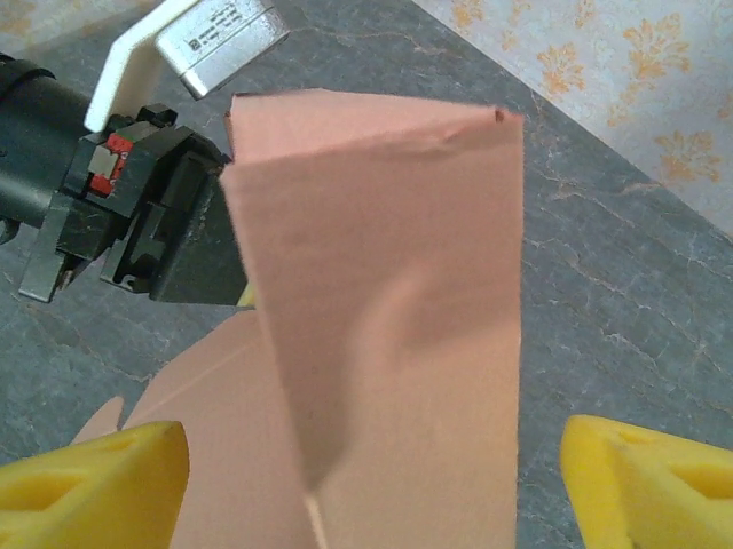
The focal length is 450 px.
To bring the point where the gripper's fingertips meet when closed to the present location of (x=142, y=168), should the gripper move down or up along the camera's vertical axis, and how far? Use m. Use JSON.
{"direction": "up", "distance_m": 0.069}

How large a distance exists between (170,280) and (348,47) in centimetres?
43.2

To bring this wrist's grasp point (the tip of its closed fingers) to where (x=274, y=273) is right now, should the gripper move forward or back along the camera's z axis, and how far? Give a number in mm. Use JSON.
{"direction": "back", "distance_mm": 26}

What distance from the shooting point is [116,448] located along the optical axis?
7.8 centimetres

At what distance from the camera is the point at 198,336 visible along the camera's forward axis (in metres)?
0.350

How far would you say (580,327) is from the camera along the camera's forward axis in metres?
0.348

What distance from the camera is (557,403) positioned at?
32.1 cm

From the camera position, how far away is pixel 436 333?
0.078m

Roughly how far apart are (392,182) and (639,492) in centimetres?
6.1

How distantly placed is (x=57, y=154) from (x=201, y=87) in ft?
0.188

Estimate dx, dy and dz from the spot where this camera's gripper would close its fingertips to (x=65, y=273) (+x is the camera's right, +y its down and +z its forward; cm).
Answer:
(-10.6, -3.4, 6.0)

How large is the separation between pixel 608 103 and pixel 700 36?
92 mm

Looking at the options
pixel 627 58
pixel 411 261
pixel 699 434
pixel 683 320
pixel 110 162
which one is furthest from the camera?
pixel 627 58

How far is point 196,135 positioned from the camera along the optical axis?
0.625 ft

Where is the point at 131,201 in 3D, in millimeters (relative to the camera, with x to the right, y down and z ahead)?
(-80, -23, 148)

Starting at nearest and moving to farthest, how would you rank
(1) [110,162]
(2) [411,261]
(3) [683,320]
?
(2) [411,261], (1) [110,162], (3) [683,320]

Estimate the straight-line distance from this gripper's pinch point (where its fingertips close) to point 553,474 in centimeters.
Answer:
25.9

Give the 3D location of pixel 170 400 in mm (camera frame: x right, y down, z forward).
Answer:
(-141, 91, 311)

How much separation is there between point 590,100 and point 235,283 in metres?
0.399

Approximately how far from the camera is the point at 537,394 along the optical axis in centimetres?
32.4

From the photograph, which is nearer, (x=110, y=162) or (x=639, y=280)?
(x=110, y=162)

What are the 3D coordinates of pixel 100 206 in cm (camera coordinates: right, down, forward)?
(-8.9, -2.1, 14.6)

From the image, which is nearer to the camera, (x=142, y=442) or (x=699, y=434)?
(x=142, y=442)

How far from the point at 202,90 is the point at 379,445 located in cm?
13.4

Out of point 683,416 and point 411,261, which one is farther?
point 683,416

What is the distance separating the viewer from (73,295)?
36.9 cm

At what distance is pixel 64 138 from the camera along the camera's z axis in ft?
0.521
